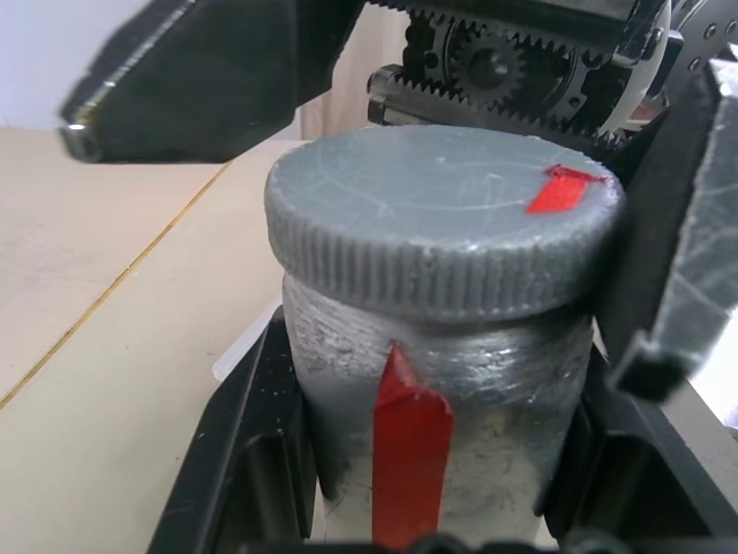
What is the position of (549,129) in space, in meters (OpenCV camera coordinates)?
(0.039, -0.032, 0.095)

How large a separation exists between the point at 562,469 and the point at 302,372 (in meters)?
0.040

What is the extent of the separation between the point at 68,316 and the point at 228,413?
0.973 ft

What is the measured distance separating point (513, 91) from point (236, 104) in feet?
0.193

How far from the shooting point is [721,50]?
148 mm

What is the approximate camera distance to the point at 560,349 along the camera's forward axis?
55 mm

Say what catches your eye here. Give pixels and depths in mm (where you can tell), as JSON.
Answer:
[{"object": "silvery jar", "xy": [461, 391], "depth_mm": 54}, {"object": "grey lid", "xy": [444, 224]}]

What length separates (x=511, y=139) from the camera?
71 mm

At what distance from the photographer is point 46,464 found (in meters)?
0.203

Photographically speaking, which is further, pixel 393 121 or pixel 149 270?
pixel 149 270

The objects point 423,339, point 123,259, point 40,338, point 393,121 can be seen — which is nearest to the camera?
point 423,339

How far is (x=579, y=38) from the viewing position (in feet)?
0.277

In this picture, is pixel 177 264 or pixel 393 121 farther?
pixel 177 264

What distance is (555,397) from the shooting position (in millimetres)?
57

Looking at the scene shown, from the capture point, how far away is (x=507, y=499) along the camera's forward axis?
62 mm

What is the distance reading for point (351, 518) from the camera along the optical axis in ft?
0.229

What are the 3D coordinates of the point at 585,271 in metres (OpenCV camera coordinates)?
(0.025, -0.001, 0.051)

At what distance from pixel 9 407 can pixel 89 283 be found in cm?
11.8
